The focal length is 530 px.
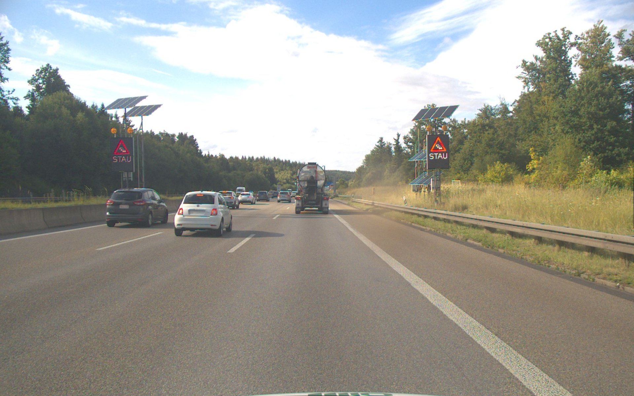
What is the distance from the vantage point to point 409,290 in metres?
8.43

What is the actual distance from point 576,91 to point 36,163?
230 ft

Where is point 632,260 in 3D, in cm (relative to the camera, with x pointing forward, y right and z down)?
(1019, 592, 120)

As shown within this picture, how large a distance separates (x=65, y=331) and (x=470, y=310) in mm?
4922

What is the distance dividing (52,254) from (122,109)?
22.1m

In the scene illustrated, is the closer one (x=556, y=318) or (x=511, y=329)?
(x=511, y=329)

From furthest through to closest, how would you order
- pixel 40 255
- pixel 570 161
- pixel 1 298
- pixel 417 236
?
pixel 570 161 > pixel 417 236 > pixel 40 255 > pixel 1 298

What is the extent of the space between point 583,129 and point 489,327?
7061 cm

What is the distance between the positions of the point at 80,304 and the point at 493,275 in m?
7.14

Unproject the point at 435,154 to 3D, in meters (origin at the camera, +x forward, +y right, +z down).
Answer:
(33.40, 7.09, -2.41)

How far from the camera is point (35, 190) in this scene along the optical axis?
65511 mm

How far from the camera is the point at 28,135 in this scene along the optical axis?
7112cm

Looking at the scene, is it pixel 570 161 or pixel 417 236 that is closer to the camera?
pixel 417 236

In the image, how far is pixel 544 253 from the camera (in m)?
12.9

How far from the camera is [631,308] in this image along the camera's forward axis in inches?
288

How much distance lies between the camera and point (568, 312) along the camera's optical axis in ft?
23.1

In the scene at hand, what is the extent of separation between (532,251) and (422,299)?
660 cm

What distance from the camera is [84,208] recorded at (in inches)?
981

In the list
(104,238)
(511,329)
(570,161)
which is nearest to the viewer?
(511,329)

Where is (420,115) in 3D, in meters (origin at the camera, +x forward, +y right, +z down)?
(34.68, 6.39, -4.95)

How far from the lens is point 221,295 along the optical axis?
794 cm

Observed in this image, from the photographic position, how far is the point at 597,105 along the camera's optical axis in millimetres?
62260

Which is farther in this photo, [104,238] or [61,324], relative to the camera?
[104,238]
